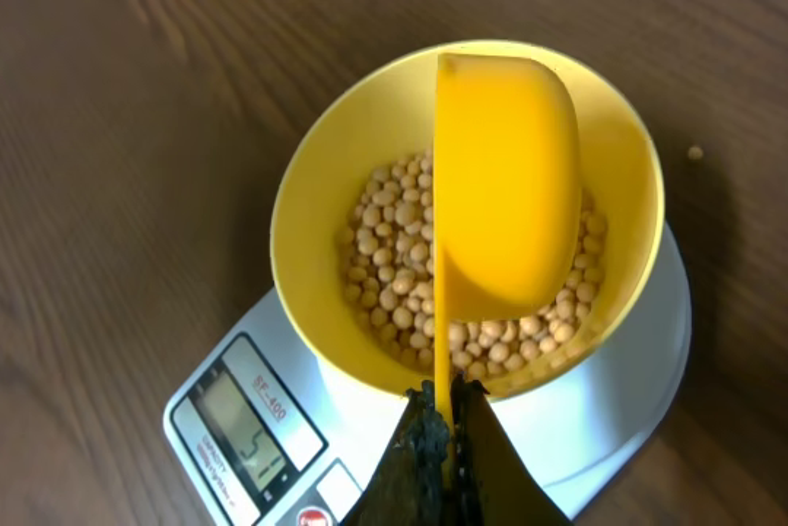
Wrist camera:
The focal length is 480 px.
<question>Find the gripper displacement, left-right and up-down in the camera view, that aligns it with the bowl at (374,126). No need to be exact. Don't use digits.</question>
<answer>left two centimetres, up four centimetres</answer>
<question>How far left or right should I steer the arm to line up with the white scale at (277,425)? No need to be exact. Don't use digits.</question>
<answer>left seven centimetres</answer>
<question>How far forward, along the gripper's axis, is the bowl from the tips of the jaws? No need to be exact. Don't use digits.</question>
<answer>eleven centimetres</answer>
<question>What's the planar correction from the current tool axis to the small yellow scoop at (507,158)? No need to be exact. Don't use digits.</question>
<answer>right one centimetre, up five centimetres</answer>
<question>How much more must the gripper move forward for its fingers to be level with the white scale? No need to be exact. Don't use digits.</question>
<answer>eight centimetres</answer>
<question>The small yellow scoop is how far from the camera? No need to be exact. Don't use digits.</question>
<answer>nine centimetres</answer>
